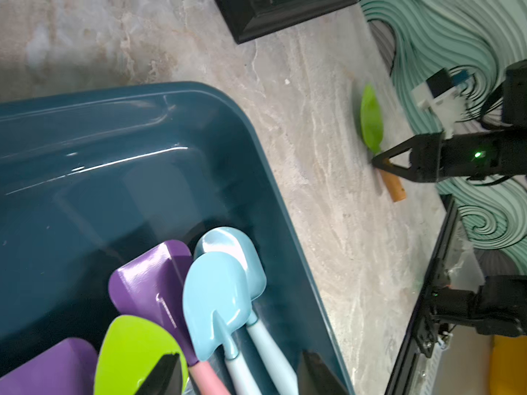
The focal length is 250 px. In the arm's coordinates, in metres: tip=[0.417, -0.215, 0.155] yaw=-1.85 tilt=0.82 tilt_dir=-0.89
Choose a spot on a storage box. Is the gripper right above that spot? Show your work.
Storage box: at (43, 172)
Spot straight below the gripper: (161, 313)
Offset right in the picture ≈ -0.085 m
Offset up in the picture ≈ 0.096 m
Picture right, in the arm's axes = (cos(yaw), sin(yaw)) = (cos(-1.85), sin(-1.85)) = (-0.276, -0.961)
Picture up, in the arm's axes = (-sin(yaw), cos(yaw)) = (0.961, -0.276)
Move = offset right × picture right + offset up × picture up = -0.085 × (-0.276, -0.961) + 0.096 × (0.961, -0.276) = (0.116, 0.055) m
Goal = tip + move = (0.417, -0.215) + (0.116, 0.055) = (0.533, -0.160) m
Length of the move = √(0.116² + 0.055²) = 0.128 m
Lined up (within 0.02 m)? 0.128 ≥ 0.02, so no
